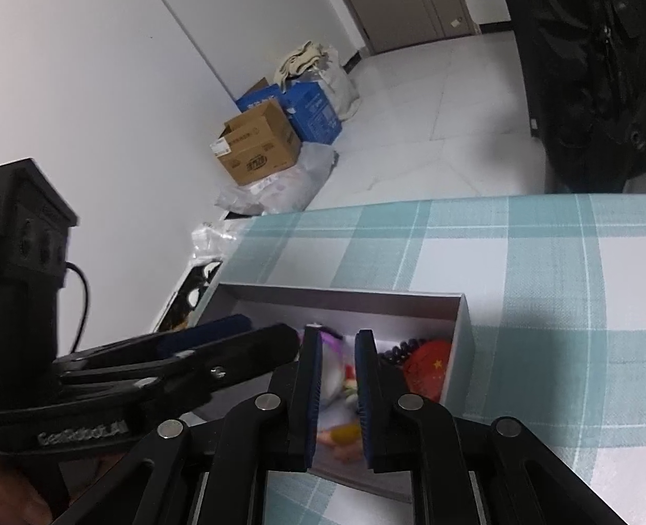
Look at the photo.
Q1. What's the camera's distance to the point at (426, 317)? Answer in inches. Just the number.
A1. 6.6

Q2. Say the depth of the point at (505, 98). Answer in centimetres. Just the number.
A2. 103.5

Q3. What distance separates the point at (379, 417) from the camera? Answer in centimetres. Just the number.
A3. 7.5

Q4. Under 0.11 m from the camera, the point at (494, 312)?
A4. No.

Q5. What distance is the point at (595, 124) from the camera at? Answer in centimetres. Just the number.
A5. 23.5

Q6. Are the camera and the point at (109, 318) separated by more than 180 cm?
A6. No.

